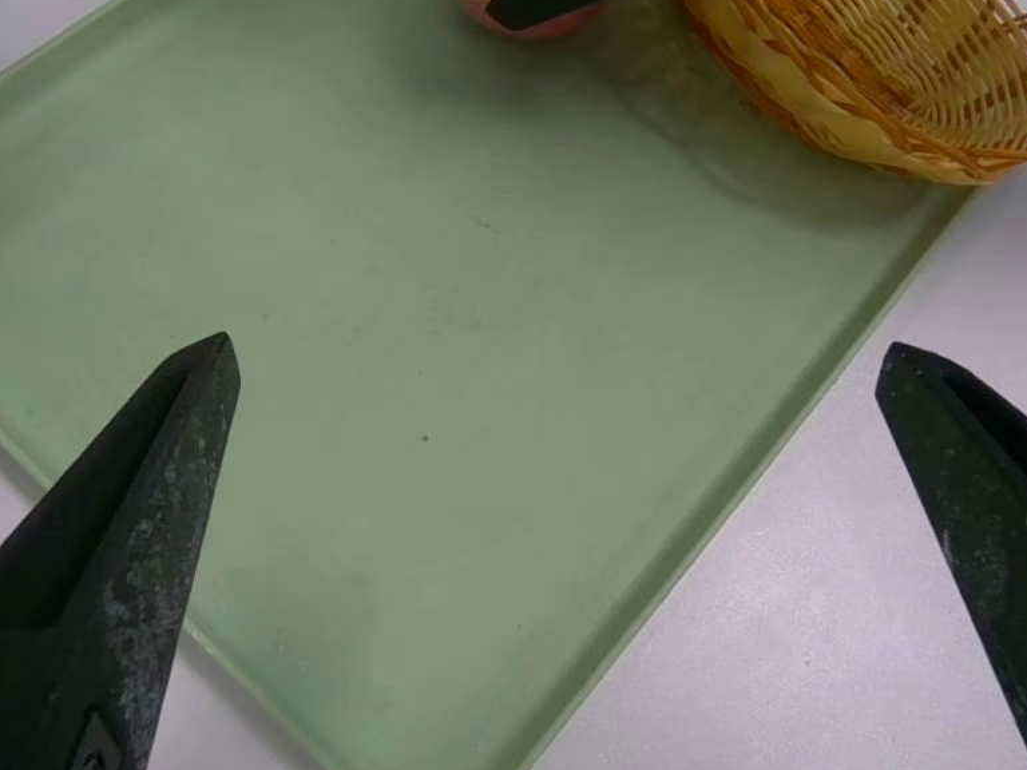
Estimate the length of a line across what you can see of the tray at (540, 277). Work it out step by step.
True span ≈ 27.2 cm
Edges: (67, 33), (709, 534)
Apparent span = √((709 - 67)² + (534 - 33)²) = 814 px
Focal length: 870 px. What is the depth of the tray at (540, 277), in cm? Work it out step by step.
Depth = focal length × true span / apparent span = 870 × 27.2 / 814 = 29.1 cm
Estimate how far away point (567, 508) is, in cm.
27.3
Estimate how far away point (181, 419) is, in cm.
9.9
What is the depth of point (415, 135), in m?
0.308
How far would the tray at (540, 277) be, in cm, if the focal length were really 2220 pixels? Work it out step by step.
Depth = focal length × true span / apparent span = 2220 × 27.2 / 814 = 74.2 cm
